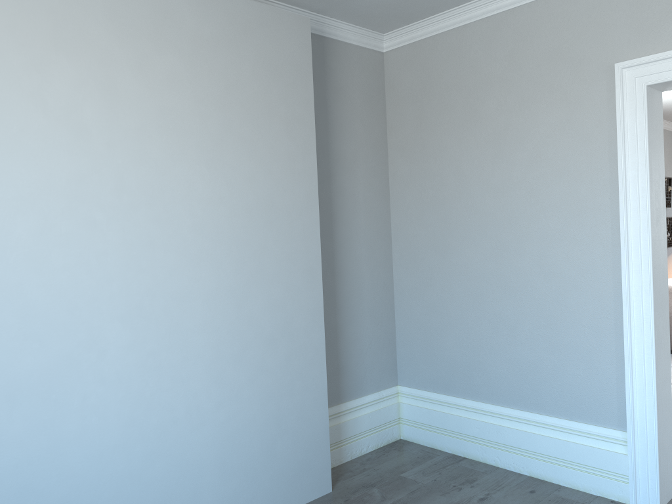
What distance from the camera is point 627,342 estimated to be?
2.89 meters

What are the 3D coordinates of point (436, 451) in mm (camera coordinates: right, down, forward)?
(647, 1304, 3739)

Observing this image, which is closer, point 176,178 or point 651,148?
point 176,178

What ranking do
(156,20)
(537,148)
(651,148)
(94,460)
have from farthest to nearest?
1. (537,148)
2. (651,148)
3. (156,20)
4. (94,460)

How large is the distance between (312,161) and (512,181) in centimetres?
116

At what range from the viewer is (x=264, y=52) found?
9.65ft

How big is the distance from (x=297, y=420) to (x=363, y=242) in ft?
4.20

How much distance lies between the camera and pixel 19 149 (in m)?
2.16

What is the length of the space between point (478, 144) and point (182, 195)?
5.96 feet

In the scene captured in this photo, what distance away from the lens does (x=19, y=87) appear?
2.16 metres

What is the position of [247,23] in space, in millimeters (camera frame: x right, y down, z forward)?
(-439, -1110, 2871)

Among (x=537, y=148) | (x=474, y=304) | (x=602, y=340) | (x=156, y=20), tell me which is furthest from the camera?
(x=474, y=304)

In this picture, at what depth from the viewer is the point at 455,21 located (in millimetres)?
3527

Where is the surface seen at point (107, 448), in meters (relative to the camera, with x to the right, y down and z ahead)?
(-0.93, 0.81, 2.37)

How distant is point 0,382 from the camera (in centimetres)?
210

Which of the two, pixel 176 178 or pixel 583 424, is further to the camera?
pixel 583 424

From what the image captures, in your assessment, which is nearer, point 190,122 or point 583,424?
point 190,122

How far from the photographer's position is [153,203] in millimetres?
2519

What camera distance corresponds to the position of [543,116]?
3.19 m

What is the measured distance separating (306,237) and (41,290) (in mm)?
1341

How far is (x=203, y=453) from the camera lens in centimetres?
267

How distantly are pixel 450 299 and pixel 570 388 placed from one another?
880 mm

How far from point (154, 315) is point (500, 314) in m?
1.99
